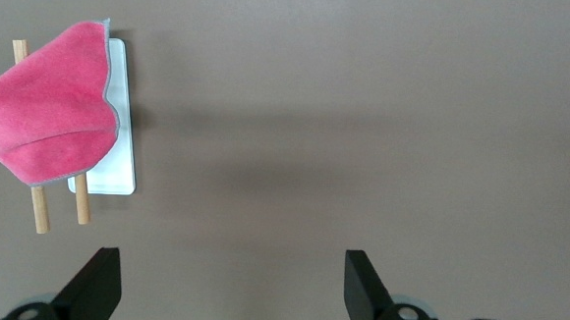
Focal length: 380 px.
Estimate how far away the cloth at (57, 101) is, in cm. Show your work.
Real size: about 14.8 cm
Edge pixels: (27, 57), (98, 160)
Size in the image = sqrt((98 - 27)^2 + (160 - 57)^2) = 125 px
Depth = focal length * real size / size in the image = 380 * 14.8 / 125 = 45.0 cm
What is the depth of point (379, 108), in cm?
54.3
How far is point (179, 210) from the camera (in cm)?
59.9
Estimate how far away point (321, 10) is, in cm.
52.2
